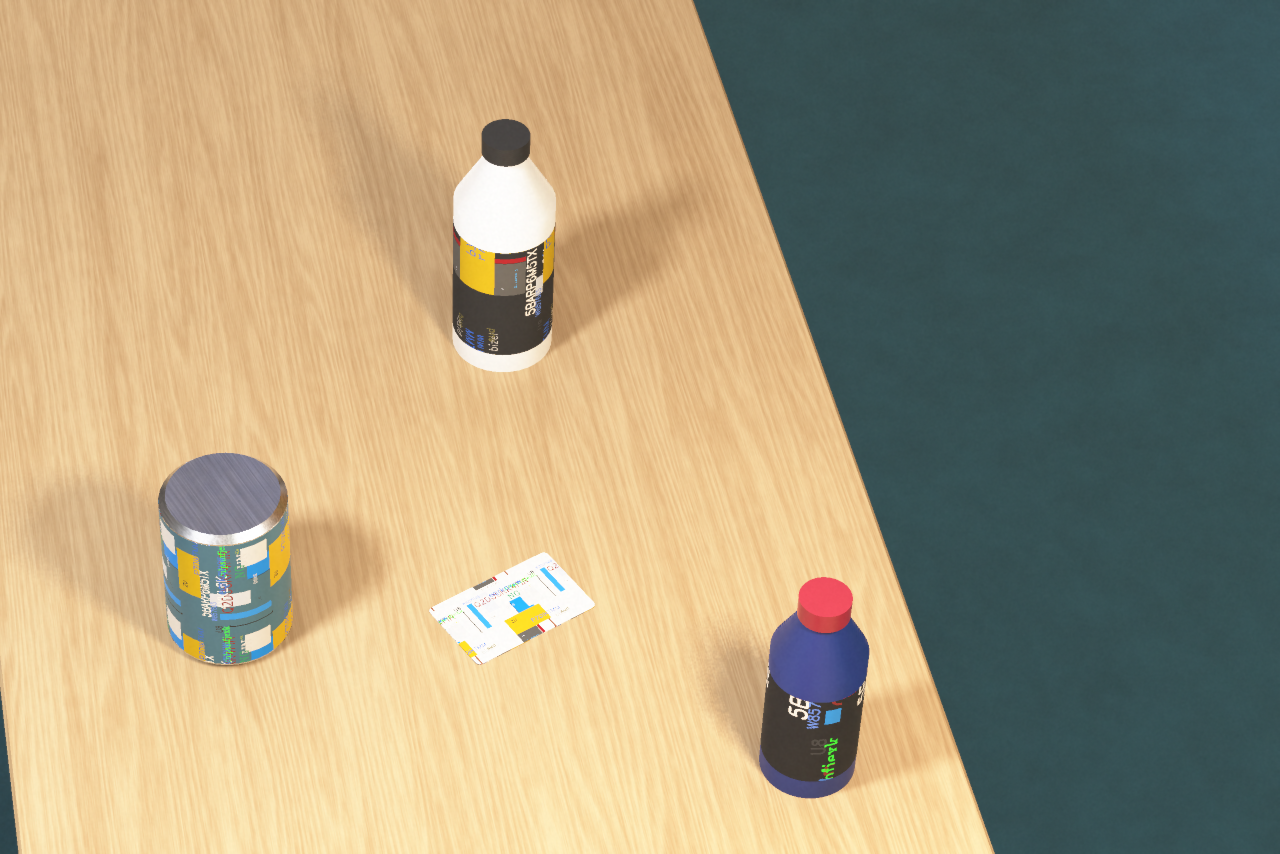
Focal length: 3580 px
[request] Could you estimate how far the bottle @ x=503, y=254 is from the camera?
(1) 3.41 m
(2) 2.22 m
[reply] (2)
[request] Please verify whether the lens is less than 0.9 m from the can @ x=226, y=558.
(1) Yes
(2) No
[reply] (2)
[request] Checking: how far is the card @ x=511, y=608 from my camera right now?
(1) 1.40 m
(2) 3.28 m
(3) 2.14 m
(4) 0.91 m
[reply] (3)
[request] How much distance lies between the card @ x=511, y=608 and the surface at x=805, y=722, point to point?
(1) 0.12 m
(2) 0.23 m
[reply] (2)
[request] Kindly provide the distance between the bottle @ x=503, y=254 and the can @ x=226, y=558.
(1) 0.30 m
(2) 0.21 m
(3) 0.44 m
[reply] (1)
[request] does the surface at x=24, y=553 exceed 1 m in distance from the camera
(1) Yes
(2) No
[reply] (1)
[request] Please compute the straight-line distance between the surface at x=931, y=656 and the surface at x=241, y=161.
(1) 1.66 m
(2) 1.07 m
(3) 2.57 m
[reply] (2)
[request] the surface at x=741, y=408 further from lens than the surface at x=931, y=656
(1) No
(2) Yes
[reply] (1)
